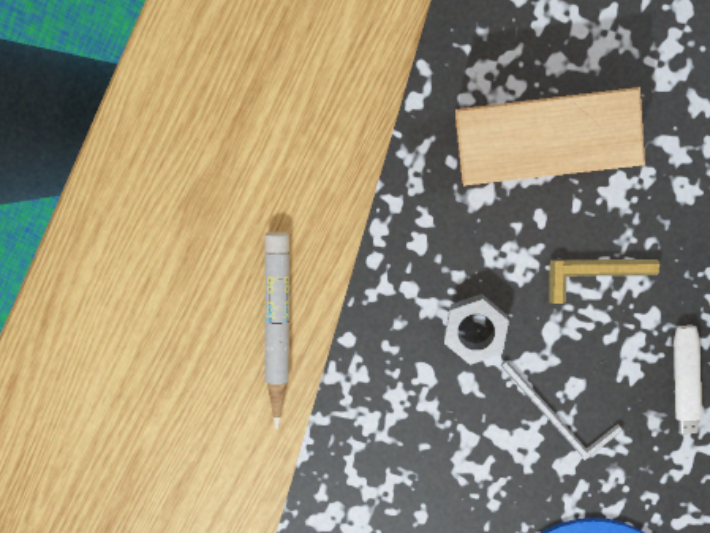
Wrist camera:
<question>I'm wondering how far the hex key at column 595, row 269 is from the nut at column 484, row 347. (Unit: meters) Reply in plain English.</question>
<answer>They're about 0.058 m apart.</answer>
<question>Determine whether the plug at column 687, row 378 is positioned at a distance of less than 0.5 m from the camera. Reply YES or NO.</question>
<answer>YES</answer>
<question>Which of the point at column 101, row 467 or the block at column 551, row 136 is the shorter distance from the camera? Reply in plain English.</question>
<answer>The block at column 551, row 136, by the look of it.</answer>
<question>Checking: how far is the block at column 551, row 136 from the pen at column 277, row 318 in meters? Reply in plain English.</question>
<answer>Around 0.142 m.</answer>
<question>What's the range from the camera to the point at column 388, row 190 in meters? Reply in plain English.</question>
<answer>Somewhere near 0.369 m.</answer>
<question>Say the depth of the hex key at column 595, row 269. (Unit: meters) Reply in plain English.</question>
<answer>0.358 m.</answer>
